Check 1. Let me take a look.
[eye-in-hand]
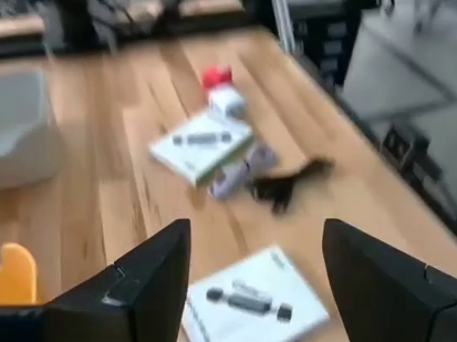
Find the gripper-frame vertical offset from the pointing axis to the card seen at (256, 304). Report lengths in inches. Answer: 6.3 in down
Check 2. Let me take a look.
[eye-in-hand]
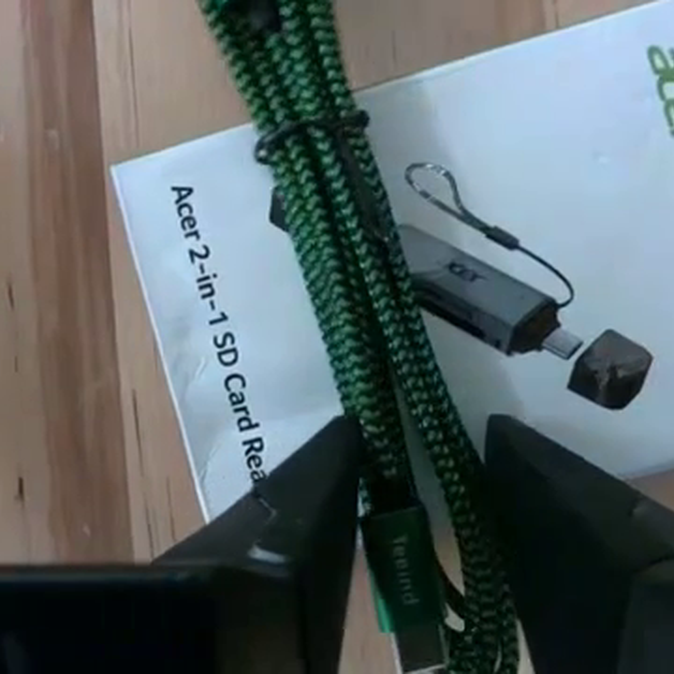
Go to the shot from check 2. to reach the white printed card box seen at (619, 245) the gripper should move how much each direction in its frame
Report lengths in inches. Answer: 1.3 in right / 1.3 in up / 0.5 in forward
